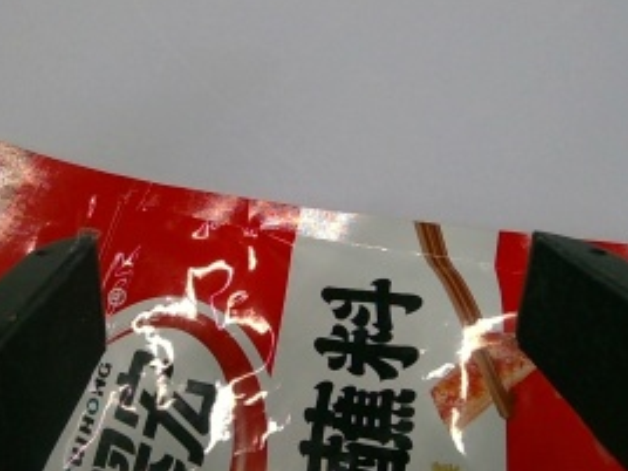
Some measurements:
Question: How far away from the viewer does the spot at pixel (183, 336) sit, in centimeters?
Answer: 14.0 centimeters

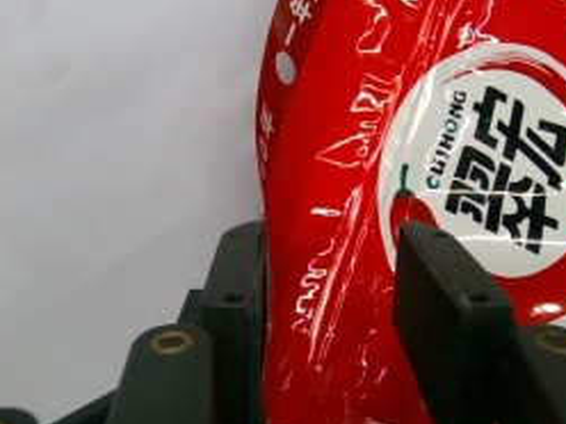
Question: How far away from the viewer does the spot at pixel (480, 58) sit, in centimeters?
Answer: 14.1 centimeters

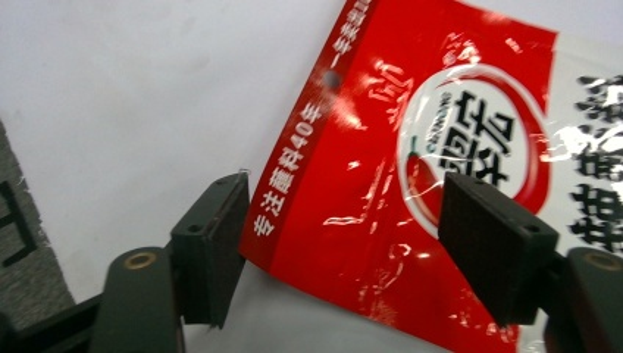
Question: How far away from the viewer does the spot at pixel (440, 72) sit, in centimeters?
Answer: 14.4 centimeters

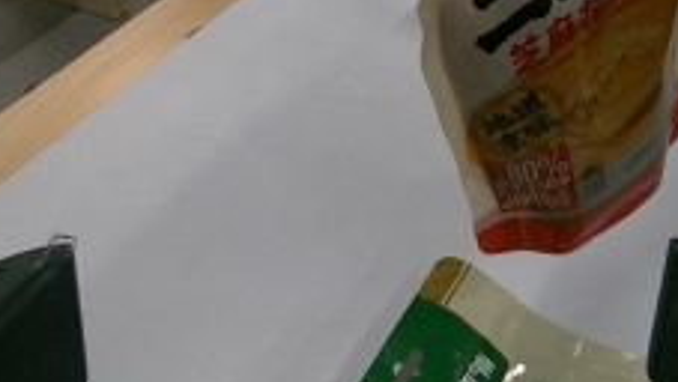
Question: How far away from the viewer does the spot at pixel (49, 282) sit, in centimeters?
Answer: 8.0 centimeters

